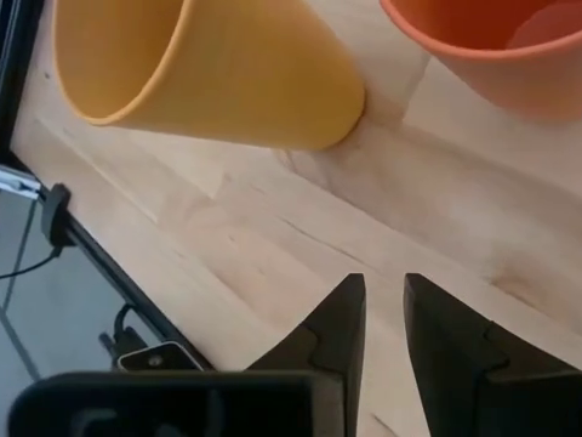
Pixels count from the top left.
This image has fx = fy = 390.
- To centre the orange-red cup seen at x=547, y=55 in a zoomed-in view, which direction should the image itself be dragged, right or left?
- Left.
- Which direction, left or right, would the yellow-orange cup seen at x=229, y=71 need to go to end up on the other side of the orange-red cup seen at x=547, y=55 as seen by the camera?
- Right.
